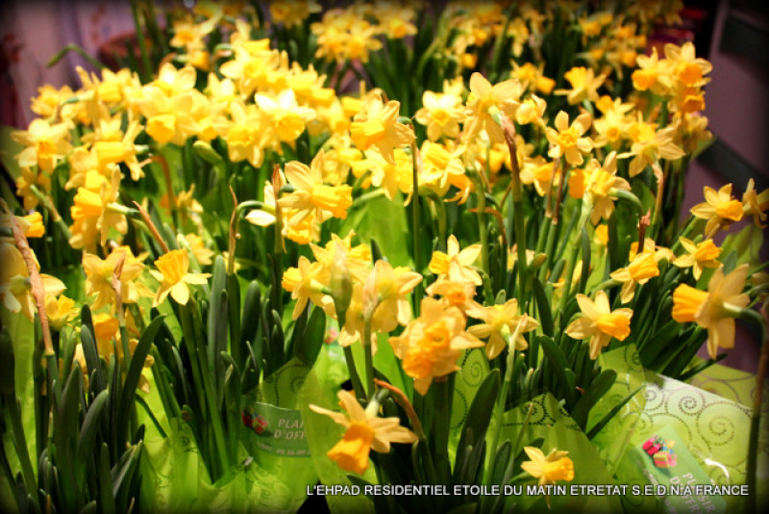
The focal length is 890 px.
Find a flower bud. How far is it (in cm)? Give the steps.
Position in the image: (340, 280)
Edge pixels: (337, 243), (342, 312)
Size in pixels = √((342 − 337)² + (312 − 243)²) = 69 px
Physical size ≈ 3.6 cm
Distance from the camera = focal length × physical size / size in pixels = 890 × 3.6 / 69 = 46.4 cm
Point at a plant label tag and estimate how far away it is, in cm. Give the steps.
Position in the image: (276, 429)
Edge pixels: (243, 410), (309, 449)
Size in pixels = √((309 − 243)² + (449 − 410)²) = 77 px
Physical size ≈ 4.8 cm
Distance from the camera = focal length × physical size / size in pixels = 890 × 4.8 / 77 = 55.5 cm
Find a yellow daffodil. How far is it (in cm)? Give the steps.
Position in the image: (362, 432)
Edge pixels: (310, 407), (412, 442)
Size in pixels = √((412 − 310)² + (442 − 407)²) = 108 px
Physical size ≈ 5.4 cm
Distance from the camera = focal length × physical size / size in pixels = 890 × 5.4 / 108 = 44.5 cm
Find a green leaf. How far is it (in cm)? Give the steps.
Position in the image: (136, 374)
Edge pixels: (118, 443), (158, 316)
Size in pixels = √((158 − 118)² + (443 − 316)²) = 133 px
Physical size ≈ 7.8 cm
Distance from the camera = focal length × physical size / size in pixels = 890 × 7.8 / 133 = 52.2 cm
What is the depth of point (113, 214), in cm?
61.0
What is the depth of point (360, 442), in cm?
43.9
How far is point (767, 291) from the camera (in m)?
0.57
